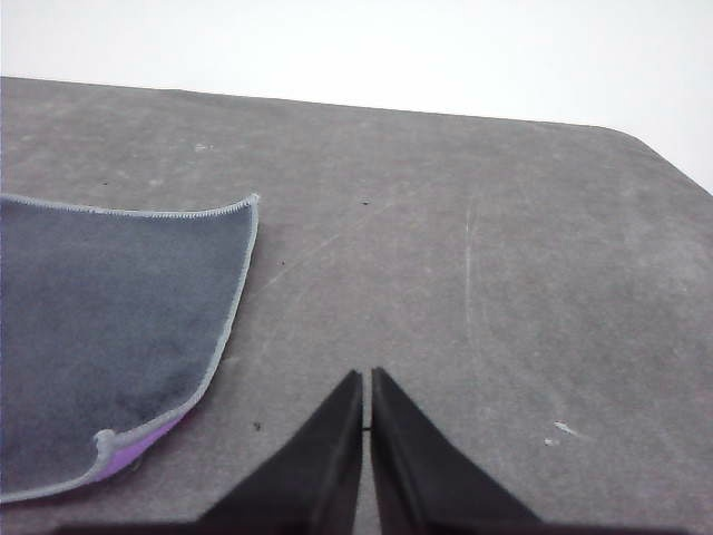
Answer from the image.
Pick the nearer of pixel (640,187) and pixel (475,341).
pixel (475,341)
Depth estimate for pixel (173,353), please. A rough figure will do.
28 cm
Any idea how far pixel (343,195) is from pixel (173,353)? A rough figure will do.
23 cm
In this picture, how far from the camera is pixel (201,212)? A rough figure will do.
41 cm
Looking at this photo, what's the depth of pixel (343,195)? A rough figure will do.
46 cm
